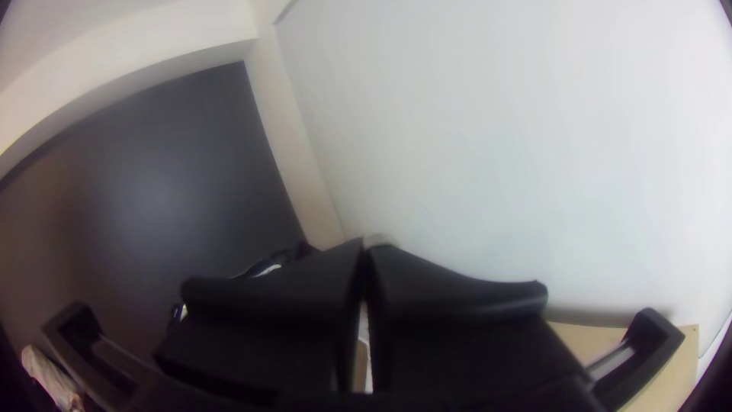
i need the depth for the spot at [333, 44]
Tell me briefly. Seen from the camera, the spot at [333, 44] lies at a depth of 886 mm.
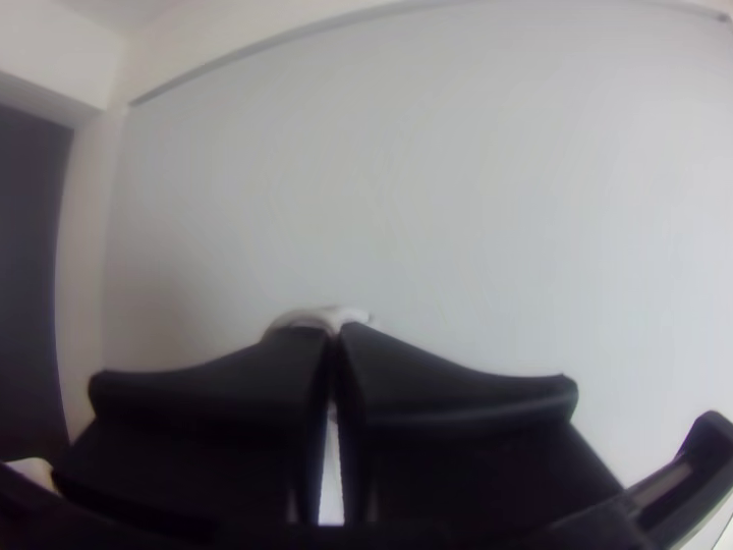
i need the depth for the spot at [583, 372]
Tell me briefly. Seen from the camera, the spot at [583, 372] lies at a depth of 476 mm.
